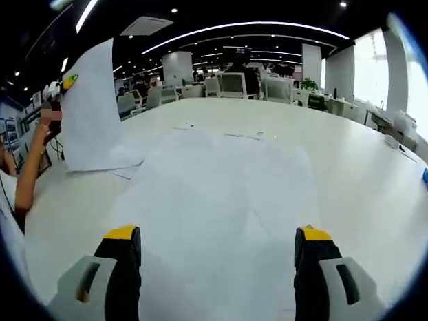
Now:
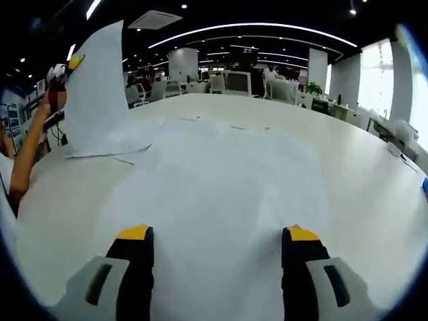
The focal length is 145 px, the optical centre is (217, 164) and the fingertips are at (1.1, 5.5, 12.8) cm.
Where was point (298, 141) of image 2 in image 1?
[292, 145]
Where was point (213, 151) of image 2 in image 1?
[206, 162]
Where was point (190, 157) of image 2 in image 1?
[183, 170]
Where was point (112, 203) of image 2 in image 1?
[112, 217]
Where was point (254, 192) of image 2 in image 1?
[245, 200]
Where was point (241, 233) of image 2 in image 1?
[233, 238]
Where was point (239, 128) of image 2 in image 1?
[232, 135]
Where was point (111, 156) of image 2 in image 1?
[109, 171]
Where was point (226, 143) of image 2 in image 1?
[218, 153]
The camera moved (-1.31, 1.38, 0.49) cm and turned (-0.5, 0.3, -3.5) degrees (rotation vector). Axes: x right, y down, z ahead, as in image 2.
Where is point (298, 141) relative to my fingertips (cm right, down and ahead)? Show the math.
Same point in image 1: (292, 145)
Lens distortion: too large to triangulate
Depth by eye ~ 27.8 cm
Right of the camera ~ 17.7 cm
Down from the camera ~ -5.0 cm
Offset = (right, down, depth) - fingertips = (17.7, -5.0, 27.8) - (1.1, 5.5, 12.8) = (16.6, -10.5, 15.0) cm
Is that point where the fingertips would close? no
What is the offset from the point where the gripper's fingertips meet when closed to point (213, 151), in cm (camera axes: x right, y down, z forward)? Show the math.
Same point in image 1: (206, 162)
Lens distortion: small
Without the rotation = (206, 162) rotated by (0.5, -0.3, 3.5) degrees = (205, 160)
Disparity in y = 160 - 151 = 9 px, too small to triangulate
Depth by eye ~ 23.5 cm
Right of the camera = (x - centre x) * depth / focal length = (213 - 217) * 23.5 / 145 = -0.6 cm
Down from the camera = (y - centre y) * depth / focal length = (151 - 164) * 23.5 / 145 = -2.1 cm
Offset = (right, down, depth) - fingertips = (-0.6, -2.1, 23.5) - (1.1, 5.5, 12.8) = (-1.7, -7.6, 10.7) cm
Is that point where the fingertips would close? no
